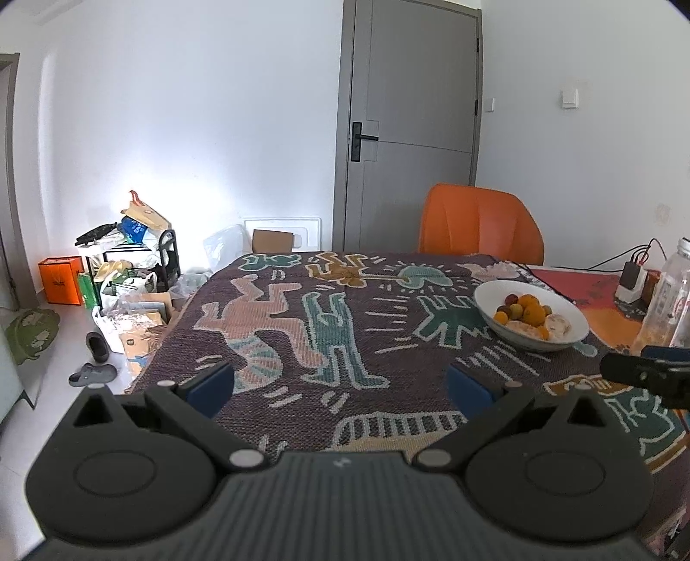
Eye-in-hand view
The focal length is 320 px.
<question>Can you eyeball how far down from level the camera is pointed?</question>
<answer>24°</answer>
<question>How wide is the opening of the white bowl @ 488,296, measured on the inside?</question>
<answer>18 cm</answer>
